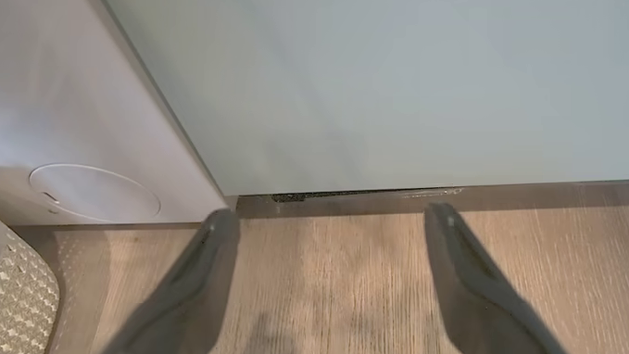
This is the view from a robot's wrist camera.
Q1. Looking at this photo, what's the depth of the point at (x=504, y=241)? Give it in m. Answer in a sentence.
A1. The camera is separated from the point at (x=504, y=241) by 0.427 m.

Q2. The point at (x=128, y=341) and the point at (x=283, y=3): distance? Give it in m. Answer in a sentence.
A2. The straight-line distance between the point at (x=128, y=341) and the point at (x=283, y=3) is 0.191 m.

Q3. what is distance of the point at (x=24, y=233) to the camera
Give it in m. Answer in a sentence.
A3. The camera is separated from the point at (x=24, y=233) by 0.507 m.

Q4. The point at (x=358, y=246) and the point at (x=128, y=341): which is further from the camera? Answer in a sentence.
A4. Checking the point at (x=358, y=246) against the point at (x=128, y=341), the farther from the camera turns out to be the point at (x=358, y=246).

